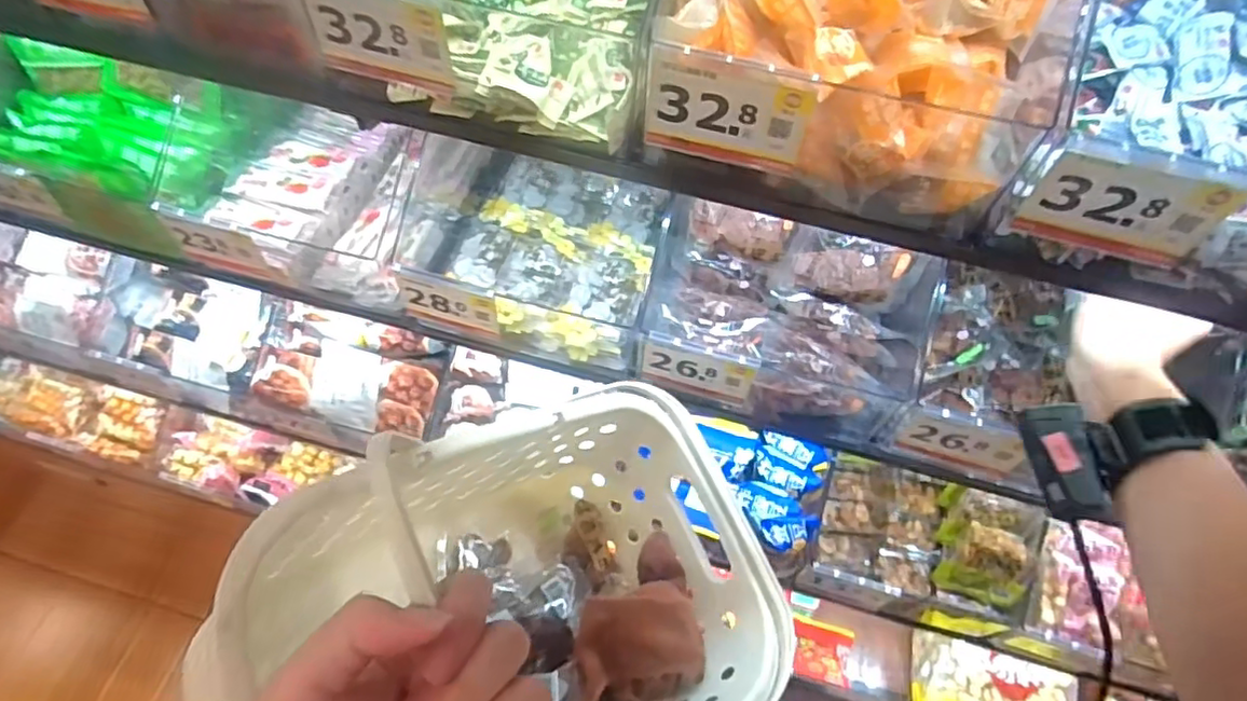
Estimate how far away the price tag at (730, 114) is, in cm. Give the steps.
Edge pixels: (646, 90), (805, 129)
True size ~ 9.3 cm
Apparent size = sqrt((805 - 646)**2 + (129 - 90)**2) = 164 px
Focal length ~ 670 px
Depth = focal length * true size / apparent size = 670 * 9.3 / 164 = 38.0 cm
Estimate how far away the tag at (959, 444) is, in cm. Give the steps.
Edge pixels: (897, 429), (1024, 457)
True size ~ 10.1 cm
Apparent size = sqrt((1024 - 897)**2 + (457 - 429)**2) = 130 px
Depth = focal length * true size / apparent size = 670 * 10.1 / 130 = 52.1 cm
